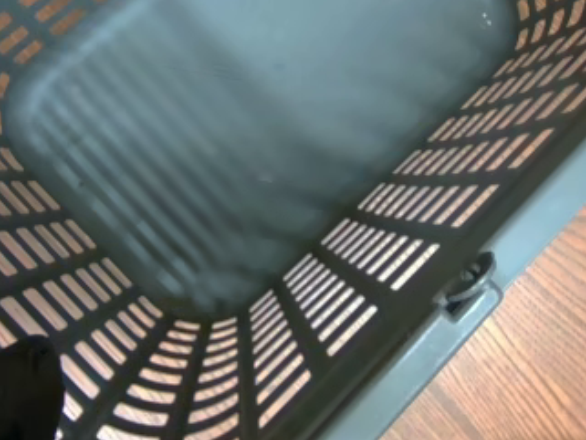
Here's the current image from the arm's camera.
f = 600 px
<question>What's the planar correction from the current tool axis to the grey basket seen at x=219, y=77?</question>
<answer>10.7 centimeters left; 6.9 centimeters down</answer>
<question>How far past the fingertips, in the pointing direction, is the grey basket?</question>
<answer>35.9 centimeters</answer>
